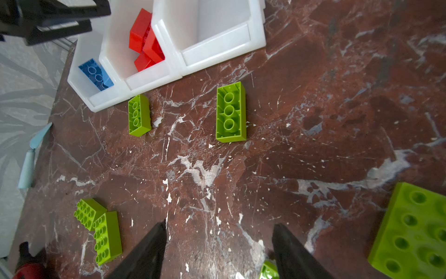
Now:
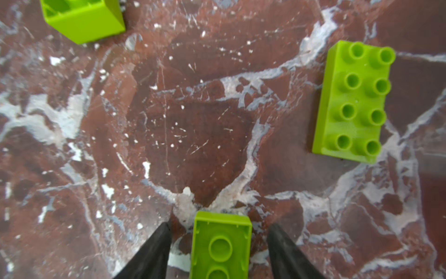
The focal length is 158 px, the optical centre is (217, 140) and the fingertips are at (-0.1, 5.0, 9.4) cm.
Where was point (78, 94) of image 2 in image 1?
[216, 165]
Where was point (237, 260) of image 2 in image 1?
out of view
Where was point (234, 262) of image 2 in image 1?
out of view
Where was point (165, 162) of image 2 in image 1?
[251, 218]
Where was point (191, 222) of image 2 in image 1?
[259, 264]
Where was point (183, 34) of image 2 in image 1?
[277, 146]
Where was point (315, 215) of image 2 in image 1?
out of view
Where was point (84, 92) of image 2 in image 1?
[219, 165]
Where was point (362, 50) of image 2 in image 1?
[425, 198]
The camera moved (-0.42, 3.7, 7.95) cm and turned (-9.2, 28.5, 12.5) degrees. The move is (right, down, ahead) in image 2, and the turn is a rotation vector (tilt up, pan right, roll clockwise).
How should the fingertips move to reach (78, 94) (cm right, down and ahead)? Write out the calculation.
Match in image 1: (216, 165)
Lens distortion: small
Without the rotation = (216, 165) rotated by (9.2, -28.5, -12.5) degrees = (135, 150)
Parallax in x = 135 - 78 = 57 px
Pixels from centre = 135 - 217 = -82 px
Depth = (focal length * move right - pixels from centre * move ahead) / parallax = (158 * (-0.42) - (-82) * 7.95) / 57 = (-66.36 - (-651.9)) / 57 = 585.54 / 57 = 10.3 cm
Right of the camera ≈ -9.1 cm
Down from the camera ≈ -2.8 cm
From the fingertips = (right, down, depth) - fingertips = (-9.1, -2.8, 10.3) - (-0.1, 5.0, 9.4) = (-9.0, -7.8, 0.9) cm
Between the fingers? no
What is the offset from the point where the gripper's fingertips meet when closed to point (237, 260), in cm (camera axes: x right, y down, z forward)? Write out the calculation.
Match in image 1: out of view, so can't triangulate
Depth ≈ 8.8 cm
Right of the camera ≈ 1.2 cm
Down from the camera ≈ 6.2 cm
From the fingertips = (right, down, depth) - fingertips = (1.2, 6.2, 8.8) - (-0.1, 5.0, 9.4) = (1.3, 1.2, -0.6) cm
Between the fingers? yes
